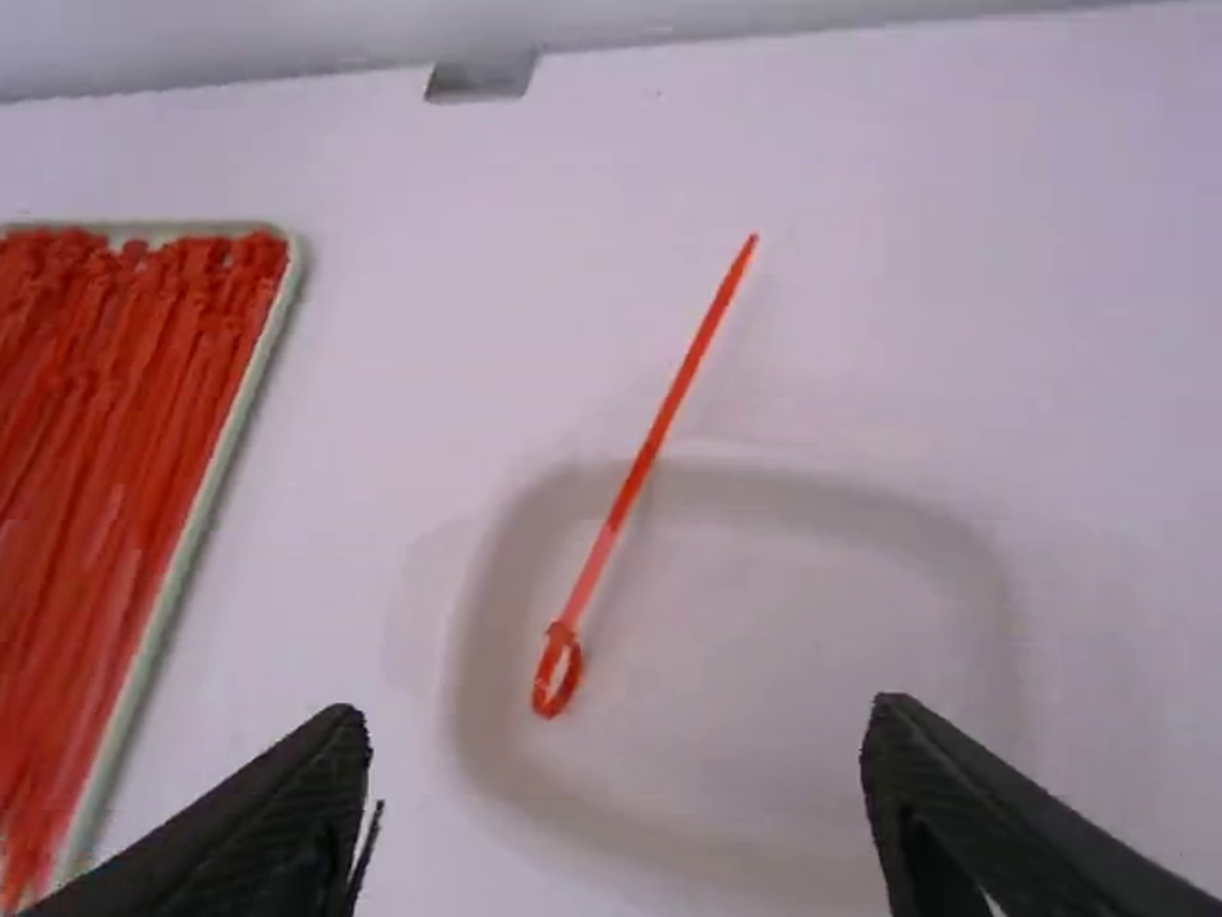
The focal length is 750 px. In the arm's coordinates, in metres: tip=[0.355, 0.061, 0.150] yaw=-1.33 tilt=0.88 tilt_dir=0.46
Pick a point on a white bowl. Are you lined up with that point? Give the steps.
White bowl: at (917, 554)
Going straight down, the gripper lands at: (755, 768)
Error right in the image ≈ 0.062 m
Error up in the image ≈ 0.068 m
Image right, in the arm's axes = (cos(yaw), sin(yaw)) = (cos(-1.33), sin(-1.33)) = (0.238, -0.971)
Image up, in the arm's axes = (-sin(yaw), cos(yaw)) = (0.971, 0.238)
Move = error right × image right + error up × image up = 0.062 × (0.238, -0.971) + 0.068 × (0.971, 0.238) = (0.081, -0.044) m
New position = tip + move = (0.355, 0.061) + (0.081, -0.044) = (0.436, 0.017) m
Distance to move = √(0.081² + (-0.044)²) = 0.092 m
Lined up (within 0.02 m)? 0.092 ≥ 0.02, so no
